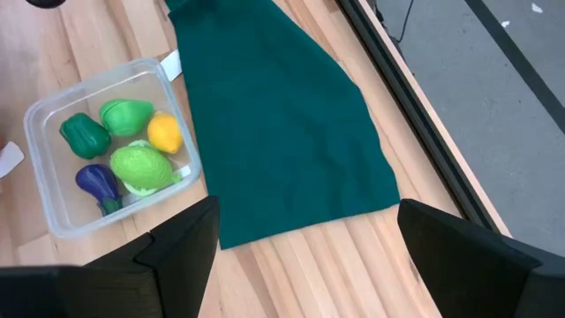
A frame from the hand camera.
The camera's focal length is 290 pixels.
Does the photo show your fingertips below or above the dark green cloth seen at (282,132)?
below
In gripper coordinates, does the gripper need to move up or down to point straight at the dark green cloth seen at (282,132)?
down
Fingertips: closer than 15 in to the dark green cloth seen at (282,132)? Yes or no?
yes
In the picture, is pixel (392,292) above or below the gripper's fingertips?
below
